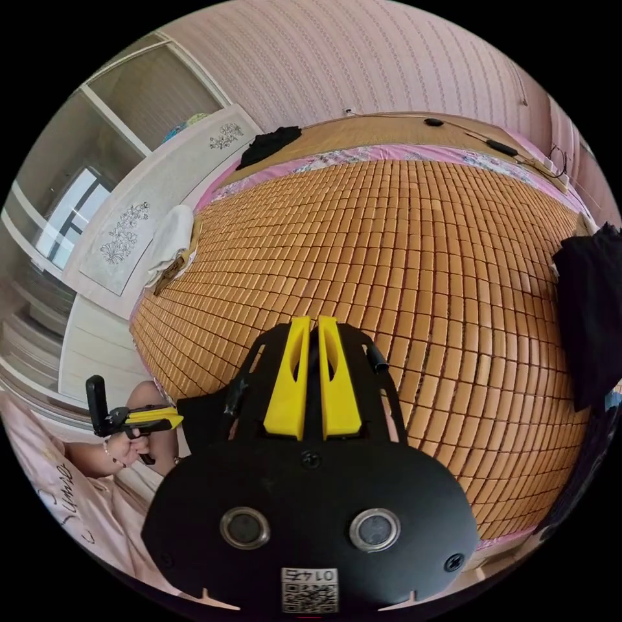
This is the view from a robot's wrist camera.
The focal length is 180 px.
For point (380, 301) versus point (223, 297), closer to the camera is point (380, 301).
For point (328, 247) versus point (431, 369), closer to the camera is point (431, 369).
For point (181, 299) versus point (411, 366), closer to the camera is point (411, 366).
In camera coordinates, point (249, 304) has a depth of 39.8 cm.
